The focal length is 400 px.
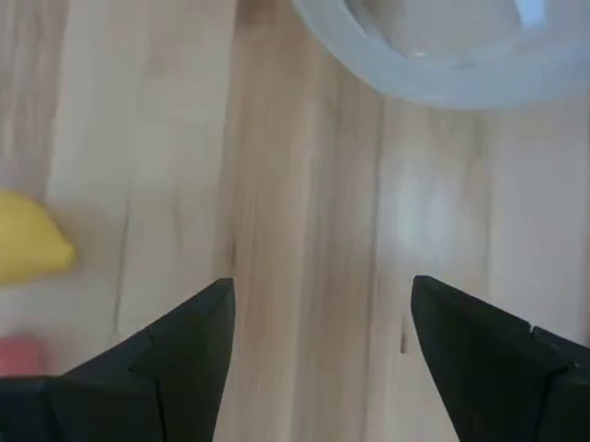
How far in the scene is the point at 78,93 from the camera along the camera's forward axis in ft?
0.651

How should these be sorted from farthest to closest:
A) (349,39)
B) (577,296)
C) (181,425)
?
(577,296)
(349,39)
(181,425)

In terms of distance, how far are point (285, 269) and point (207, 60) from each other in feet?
0.361

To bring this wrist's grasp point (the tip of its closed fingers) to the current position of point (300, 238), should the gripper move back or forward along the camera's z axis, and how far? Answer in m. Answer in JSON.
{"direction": "forward", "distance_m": 0.081}

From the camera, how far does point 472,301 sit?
0.286ft

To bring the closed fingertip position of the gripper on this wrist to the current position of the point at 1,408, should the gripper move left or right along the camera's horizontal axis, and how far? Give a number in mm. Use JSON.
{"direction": "left", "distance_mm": 35}

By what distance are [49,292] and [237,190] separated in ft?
0.346

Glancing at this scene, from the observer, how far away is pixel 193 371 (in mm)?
72

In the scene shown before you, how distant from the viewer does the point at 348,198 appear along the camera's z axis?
191 millimetres

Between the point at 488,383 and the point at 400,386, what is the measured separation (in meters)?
0.122

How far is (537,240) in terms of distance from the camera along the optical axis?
0.612 ft

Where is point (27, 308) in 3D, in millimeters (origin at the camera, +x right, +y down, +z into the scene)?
(-132, 43, 192)

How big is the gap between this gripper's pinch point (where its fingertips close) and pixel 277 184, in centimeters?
9.2

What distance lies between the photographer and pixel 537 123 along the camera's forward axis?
0.190 meters

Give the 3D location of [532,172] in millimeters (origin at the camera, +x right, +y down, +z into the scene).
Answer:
(111, -23, 189)

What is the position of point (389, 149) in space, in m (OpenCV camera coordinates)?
(0.045, -0.034, 0.192)

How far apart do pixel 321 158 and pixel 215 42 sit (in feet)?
0.259

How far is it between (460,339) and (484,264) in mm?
119

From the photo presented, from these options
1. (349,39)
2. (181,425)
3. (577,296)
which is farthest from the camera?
(577,296)

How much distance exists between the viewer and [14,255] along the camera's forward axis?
157mm

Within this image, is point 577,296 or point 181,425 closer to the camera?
point 181,425

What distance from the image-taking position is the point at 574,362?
0.061 m

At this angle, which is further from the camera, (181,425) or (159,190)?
(159,190)

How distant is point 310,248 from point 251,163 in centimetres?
5.0

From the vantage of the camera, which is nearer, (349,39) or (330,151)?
(349,39)

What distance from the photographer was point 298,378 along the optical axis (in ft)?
0.610

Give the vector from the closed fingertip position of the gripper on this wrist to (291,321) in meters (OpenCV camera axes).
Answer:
(-0.010, 0.028, 0.079)
